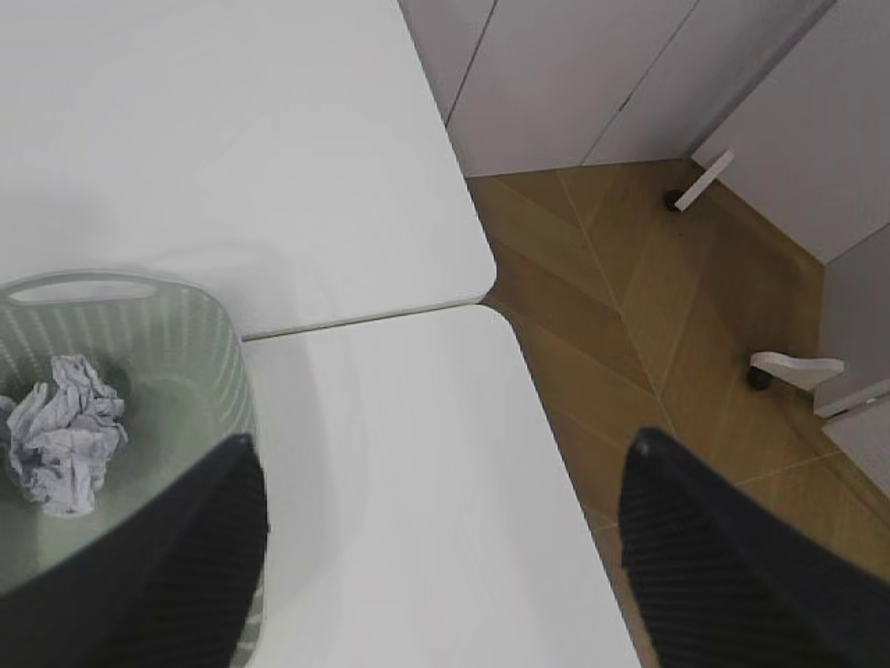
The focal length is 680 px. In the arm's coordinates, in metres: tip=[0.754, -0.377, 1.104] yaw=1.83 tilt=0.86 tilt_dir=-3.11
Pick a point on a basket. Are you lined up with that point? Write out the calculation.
Basket: at (159, 340)
Where the gripper would land if lowered straight down: (293, 559)
Error right in the image ≈ -0.089 m
Error up in the image ≈ 0.121 m
Image right, in the arm's axes = (cos(yaw), sin(yaw)) = (cos(1.83), sin(1.83)) = (-0.256, 0.967)
Image up, in the arm's axes = (-sin(yaw), cos(yaw)) = (-0.967, -0.256)
Move = error right × image right + error up × image up = -0.089 × (-0.256, 0.967) + 0.121 × (-0.967, -0.256) = (-0.094, -0.117) m
New position = tip + move = (0.754, -0.377) + (-0.094, -0.117) = (0.660, -0.494) m
Length of the move = √((-0.094)² + (-0.117)²) = 0.150 m
Lined up (within 0.02 m)? 0.150 ≥ 0.02, so no
